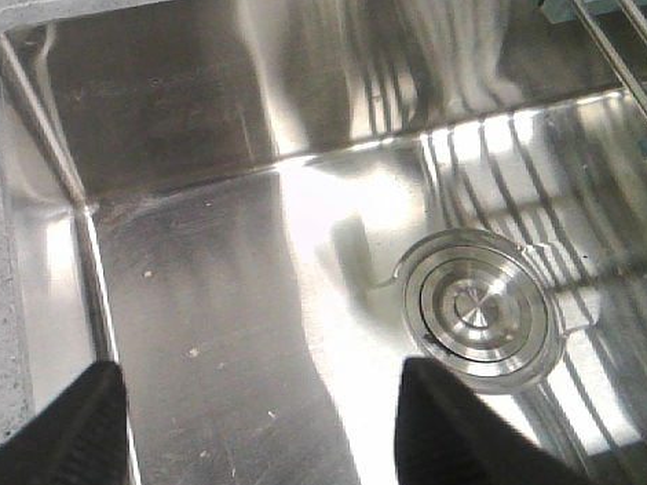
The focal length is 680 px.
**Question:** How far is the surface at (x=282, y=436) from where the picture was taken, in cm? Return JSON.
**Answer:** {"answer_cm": 46.5}

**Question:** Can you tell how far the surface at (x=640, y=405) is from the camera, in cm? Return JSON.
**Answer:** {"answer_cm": 52.3}

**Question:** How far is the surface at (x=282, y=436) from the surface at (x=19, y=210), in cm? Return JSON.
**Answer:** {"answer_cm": 23.8}

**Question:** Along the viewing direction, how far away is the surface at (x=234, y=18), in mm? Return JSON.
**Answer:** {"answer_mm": 410}

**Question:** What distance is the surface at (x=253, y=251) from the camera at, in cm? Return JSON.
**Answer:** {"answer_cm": 52.4}

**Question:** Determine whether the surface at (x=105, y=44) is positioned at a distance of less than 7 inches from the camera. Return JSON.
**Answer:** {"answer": false}

